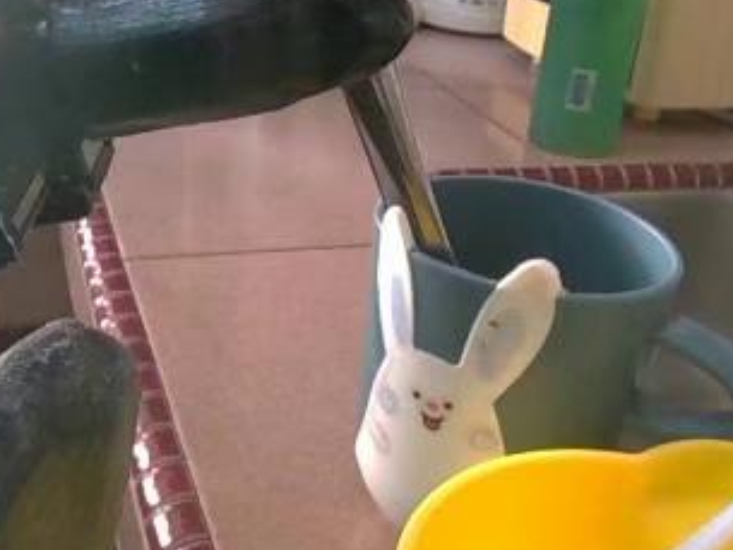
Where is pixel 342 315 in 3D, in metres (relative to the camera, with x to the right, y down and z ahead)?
(-0.010, 0.018, 0.411)

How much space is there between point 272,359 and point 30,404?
297 mm

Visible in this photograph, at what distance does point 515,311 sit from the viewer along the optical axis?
23.3 centimetres

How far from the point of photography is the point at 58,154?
0.210 m

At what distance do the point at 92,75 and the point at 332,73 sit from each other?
0.164ft

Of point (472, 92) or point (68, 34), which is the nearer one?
point (68, 34)

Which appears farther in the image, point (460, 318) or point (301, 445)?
point (301, 445)

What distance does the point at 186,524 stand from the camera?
0.932 ft

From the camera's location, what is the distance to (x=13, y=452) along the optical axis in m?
0.072

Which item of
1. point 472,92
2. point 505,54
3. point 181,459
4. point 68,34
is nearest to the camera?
point 68,34

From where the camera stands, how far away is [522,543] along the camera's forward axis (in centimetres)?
21.6

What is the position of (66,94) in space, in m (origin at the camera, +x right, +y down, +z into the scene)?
(-0.063, -0.037, 0.205)

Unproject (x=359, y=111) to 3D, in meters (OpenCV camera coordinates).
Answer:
(-0.002, -0.038, 0.229)

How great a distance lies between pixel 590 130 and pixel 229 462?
403 millimetres

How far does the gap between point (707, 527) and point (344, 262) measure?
0.269m

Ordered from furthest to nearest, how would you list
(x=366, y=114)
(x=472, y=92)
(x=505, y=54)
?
(x=505, y=54), (x=472, y=92), (x=366, y=114)

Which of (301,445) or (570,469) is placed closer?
(570,469)

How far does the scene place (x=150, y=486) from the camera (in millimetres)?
303

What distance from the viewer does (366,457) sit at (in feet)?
0.902

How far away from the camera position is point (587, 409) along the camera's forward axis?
25.2 cm

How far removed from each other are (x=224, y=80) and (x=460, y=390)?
97 millimetres

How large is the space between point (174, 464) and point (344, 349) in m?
0.097

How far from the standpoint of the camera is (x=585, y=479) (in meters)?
0.221
